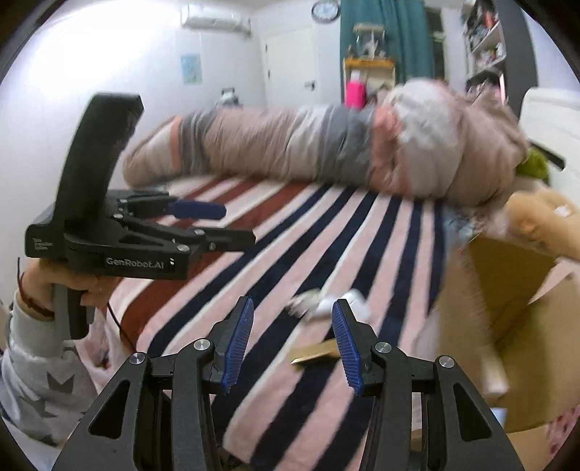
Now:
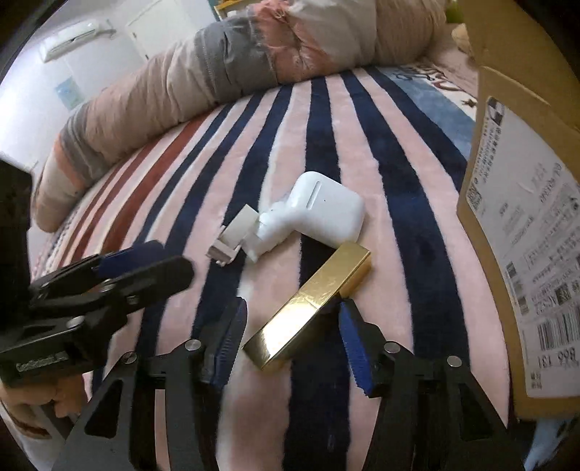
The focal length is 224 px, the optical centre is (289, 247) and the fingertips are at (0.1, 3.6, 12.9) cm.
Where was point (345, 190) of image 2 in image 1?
[366, 306]
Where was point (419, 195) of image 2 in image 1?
[402, 324]
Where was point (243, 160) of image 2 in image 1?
[320, 256]
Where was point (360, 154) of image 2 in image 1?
[386, 287]
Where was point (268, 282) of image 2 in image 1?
[309, 332]
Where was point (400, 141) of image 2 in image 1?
[413, 287]
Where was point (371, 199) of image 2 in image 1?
[376, 316]
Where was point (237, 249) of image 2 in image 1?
[304, 311]
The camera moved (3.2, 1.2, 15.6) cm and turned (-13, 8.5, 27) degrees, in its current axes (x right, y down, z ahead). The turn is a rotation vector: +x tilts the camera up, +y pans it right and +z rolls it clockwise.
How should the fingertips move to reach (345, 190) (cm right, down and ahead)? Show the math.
Match in image 1: (366, 306)
Lens distortion: too large to triangulate
Depth ≈ 14.3 cm
Right of the camera ≈ 3.7 cm
Down from the camera ≈ -3.8 cm
Offset = (right, down, depth) - fingertips = (3.7, -3.8, 14.3) - (0.1, 3.6, 12.9) = (3.6, -7.4, 1.4) cm
If I closed now, would that point be between the fingertips? no
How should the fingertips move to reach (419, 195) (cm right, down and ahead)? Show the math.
Match in image 1: (402, 324)
Lens distortion: too large to triangulate
Depth ≈ 14.7 cm
Right of the camera ≈ 9.9 cm
Down from the camera ≈ -4.0 cm
Offset = (right, down, depth) - fingertips = (9.9, -4.0, 14.7) - (0.1, 3.6, 12.9) = (9.8, -7.6, 1.8) cm
If I closed now, would that point be between the fingertips? no
